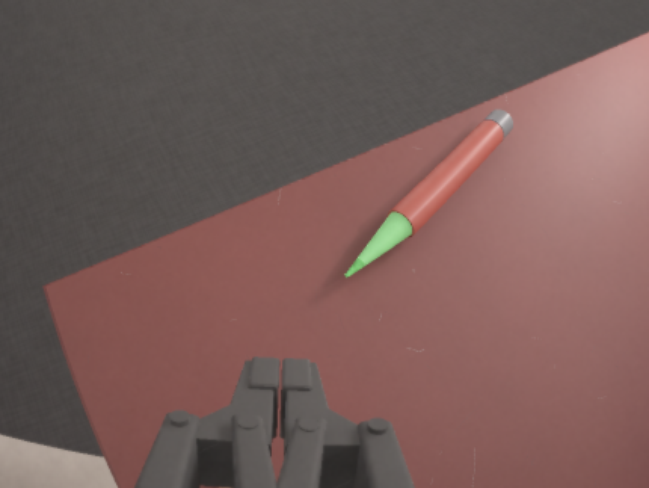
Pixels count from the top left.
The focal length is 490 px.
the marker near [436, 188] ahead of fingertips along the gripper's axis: 0.123 m
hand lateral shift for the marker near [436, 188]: right 0.078 m
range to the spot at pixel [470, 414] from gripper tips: 0.118 m
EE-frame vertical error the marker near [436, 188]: up 0.032 m
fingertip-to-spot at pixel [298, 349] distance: 0.084 m
